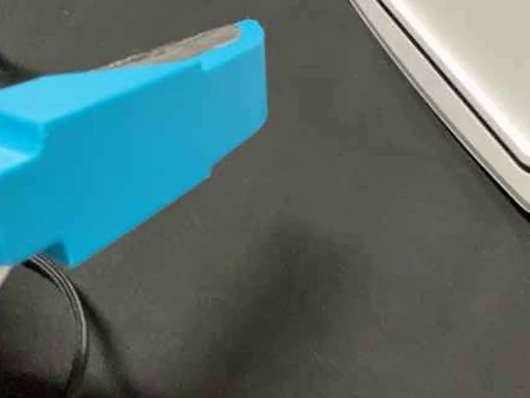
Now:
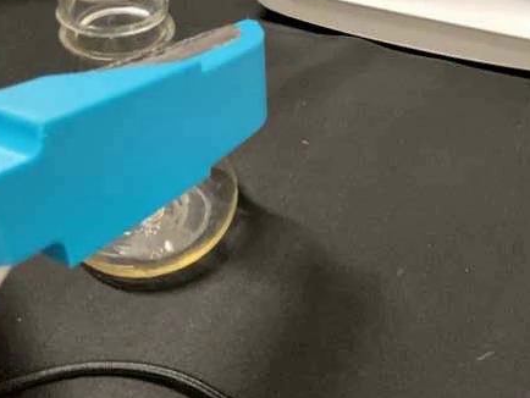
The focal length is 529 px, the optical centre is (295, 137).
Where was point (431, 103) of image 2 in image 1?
out of view
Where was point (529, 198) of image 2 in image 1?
[267, 47]
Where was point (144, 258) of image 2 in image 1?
out of view
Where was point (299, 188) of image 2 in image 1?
[63, 52]
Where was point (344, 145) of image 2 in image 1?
[107, 15]
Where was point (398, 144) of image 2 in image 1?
[159, 12]
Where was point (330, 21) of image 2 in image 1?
out of view
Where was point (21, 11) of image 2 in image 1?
out of view
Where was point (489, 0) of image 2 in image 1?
out of view
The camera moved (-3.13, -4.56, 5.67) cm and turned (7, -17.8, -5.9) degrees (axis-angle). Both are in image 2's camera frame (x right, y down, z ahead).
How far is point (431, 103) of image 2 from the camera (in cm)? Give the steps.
Match in image 1: out of view, so can't triangulate
Depth by eye: about 34.3 cm
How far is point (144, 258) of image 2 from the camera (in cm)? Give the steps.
Match in image 1: out of view, so can't triangulate
Depth by eye: about 23.5 cm
